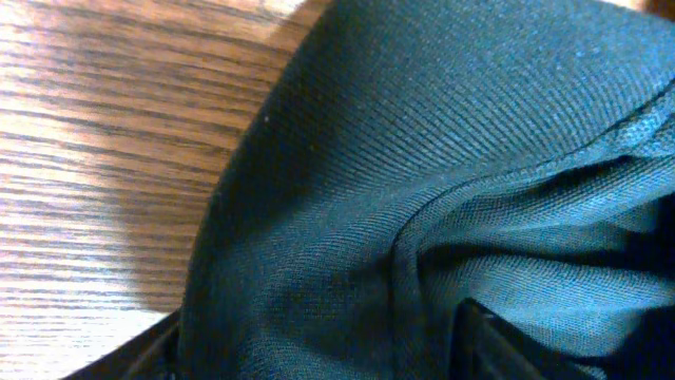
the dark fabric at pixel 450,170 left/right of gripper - right
